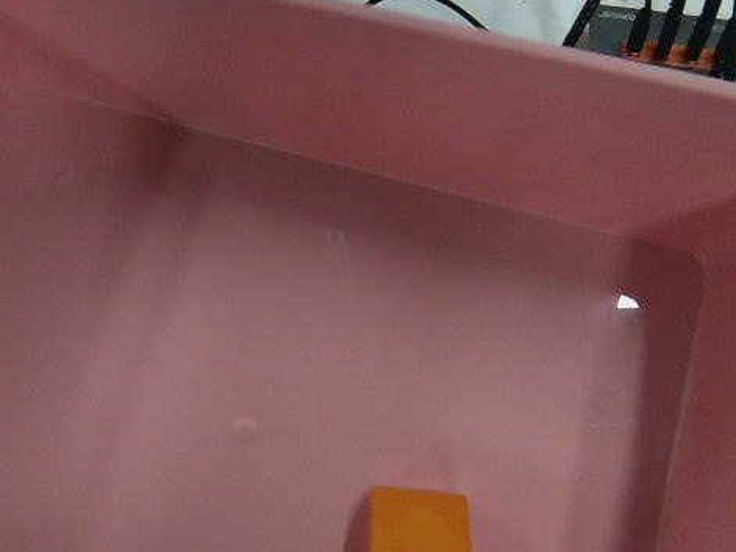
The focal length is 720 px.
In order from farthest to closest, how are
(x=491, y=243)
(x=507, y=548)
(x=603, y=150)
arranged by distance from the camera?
(x=491, y=243) > (x=507, y=548) > (x=603, y=150)

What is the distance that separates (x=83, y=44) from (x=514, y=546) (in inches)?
9.34

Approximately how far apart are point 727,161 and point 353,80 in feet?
0.379

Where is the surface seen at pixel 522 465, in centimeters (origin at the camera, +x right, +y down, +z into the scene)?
(5.6, 6.8, 26.2)

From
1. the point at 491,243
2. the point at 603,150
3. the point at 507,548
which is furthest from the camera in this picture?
the point at 491,243

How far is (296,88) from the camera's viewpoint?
24.6 cm

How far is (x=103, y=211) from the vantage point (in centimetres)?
29.5

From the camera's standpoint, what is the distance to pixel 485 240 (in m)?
0.283

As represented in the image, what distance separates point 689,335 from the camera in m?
0.269

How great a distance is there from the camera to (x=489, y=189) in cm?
27.7

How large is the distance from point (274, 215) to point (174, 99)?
0.060 meters

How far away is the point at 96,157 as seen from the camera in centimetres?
30.1

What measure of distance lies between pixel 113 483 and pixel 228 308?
7.6 centimetres

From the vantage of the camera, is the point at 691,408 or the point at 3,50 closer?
the point at 691,408

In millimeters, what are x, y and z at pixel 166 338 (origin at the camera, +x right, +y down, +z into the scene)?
(-78, 24, 281)

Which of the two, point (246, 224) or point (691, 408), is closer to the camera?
point (691, 408)

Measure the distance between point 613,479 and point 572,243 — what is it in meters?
0.088

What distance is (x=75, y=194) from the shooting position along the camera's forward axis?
0.975ft

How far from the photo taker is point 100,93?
29.8 cm

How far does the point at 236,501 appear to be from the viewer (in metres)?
0.265

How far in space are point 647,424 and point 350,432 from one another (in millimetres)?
107

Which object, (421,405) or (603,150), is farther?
(421,405)

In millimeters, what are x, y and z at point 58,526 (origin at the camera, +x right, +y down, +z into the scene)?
(-113, 91, 266)
